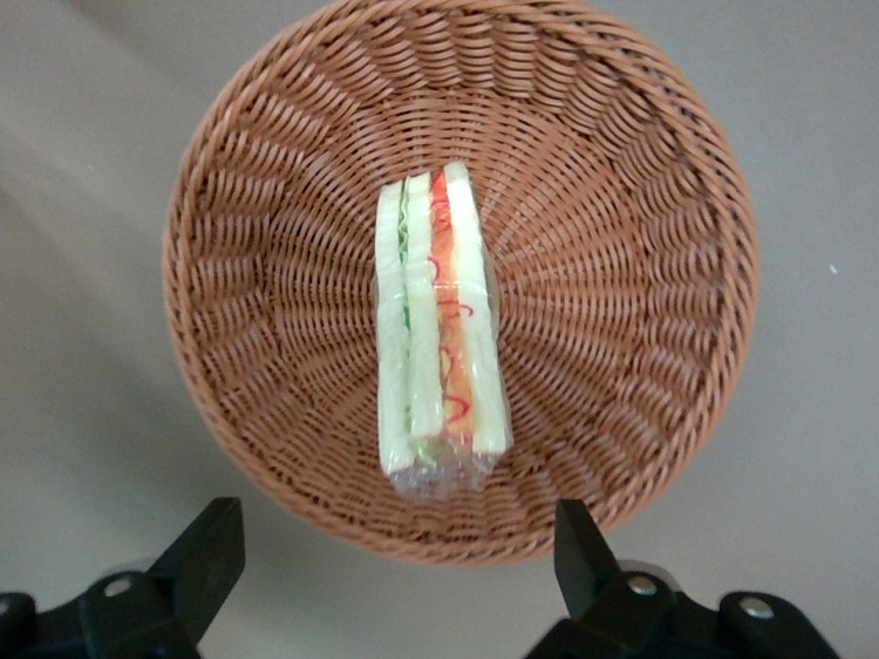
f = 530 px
Please state the horizontal and vertical adjustment that aligns the gripper's axis with the sandwich at pixel x=440, y=330. [inches] Round it. Return JSON. Positive means right and up.
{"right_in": 0, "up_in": 2}
How far forward is the sandwich at pixel x=440, y=330, measured from the fingertips along where the gripper points in inches? Round it. Return JSON.
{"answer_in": 3}
